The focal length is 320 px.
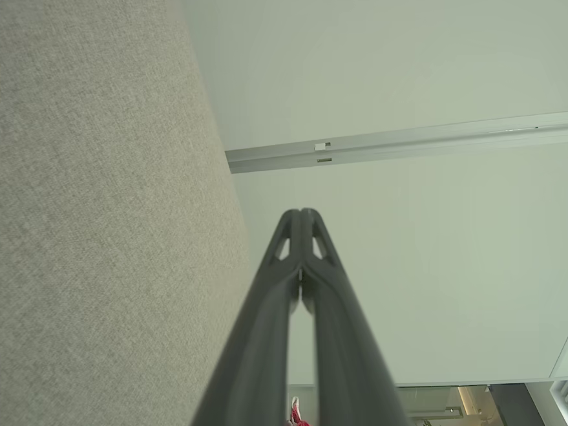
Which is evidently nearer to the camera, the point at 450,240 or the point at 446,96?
the point at 446,96

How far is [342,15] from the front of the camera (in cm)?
54.3

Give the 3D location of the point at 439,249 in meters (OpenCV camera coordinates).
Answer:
(0.405, 0.094, 0.810)

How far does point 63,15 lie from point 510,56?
26.39 inches

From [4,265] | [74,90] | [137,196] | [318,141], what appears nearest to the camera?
[4,265]

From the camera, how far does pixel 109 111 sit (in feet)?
0.647

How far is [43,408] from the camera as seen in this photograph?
143 millimetres

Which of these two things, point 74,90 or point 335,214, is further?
point 335,214

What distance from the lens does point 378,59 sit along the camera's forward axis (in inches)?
22.69

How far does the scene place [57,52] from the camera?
0.161m

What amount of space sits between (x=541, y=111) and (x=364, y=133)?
1.119 feet

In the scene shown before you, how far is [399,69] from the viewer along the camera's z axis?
58.2 cm

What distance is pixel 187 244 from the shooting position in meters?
0.282

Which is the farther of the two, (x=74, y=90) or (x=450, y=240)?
(x=450, y=240)

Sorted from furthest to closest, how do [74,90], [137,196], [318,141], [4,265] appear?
1. [318,141]
2. [137,196]
3. [74,90]
4. [4,265]

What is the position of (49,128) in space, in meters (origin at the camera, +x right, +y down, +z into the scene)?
(-0.116, -0.042, 0.154)

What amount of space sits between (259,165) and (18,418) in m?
0.661

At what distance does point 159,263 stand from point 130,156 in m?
0.080

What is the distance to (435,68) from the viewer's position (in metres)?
0.570

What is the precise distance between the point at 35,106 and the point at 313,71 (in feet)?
1.790

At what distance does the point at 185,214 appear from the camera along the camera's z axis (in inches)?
11.24

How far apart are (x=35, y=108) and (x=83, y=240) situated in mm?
69

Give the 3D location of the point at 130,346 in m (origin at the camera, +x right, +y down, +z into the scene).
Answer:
(-0.096, 0.084, 0.200)
